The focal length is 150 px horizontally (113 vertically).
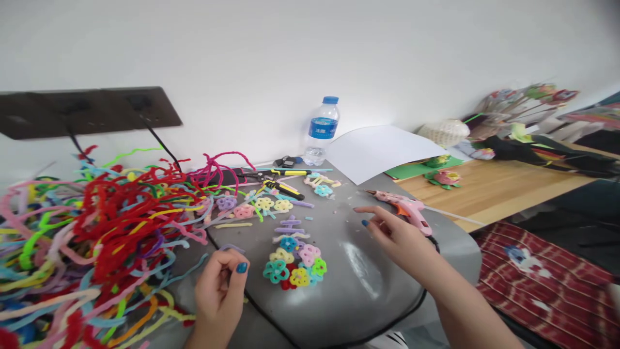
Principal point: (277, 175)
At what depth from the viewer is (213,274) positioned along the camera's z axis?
17.6 centimetres

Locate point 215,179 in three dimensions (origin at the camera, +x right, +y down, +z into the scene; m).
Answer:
(-0.224, 0.021, 0.548)

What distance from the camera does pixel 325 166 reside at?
0.45 m

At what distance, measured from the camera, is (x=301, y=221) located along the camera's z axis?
1.003ft

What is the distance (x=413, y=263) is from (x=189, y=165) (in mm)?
499

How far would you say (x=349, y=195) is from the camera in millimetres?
362

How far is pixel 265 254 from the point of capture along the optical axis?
0.27m

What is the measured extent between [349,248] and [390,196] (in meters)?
0.18

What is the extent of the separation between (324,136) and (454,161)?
0.47 meters

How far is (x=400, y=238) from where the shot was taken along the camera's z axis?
20.6 cm

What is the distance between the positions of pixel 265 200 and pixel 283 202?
4.2 cm

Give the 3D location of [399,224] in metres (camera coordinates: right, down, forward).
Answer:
(0.174, 0.093, 0.216)

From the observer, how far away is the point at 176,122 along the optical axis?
0.30 metres

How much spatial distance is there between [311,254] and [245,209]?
6.21 inches

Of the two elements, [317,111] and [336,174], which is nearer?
[317,111]

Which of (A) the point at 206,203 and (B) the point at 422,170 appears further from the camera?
(B) the point at 422,170

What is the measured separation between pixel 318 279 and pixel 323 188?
0.21 metres

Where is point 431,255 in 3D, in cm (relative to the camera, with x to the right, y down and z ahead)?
(18.7, 12.9, 18.3)

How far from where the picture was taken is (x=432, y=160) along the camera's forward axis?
0.45 m

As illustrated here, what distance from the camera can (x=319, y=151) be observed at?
467mm
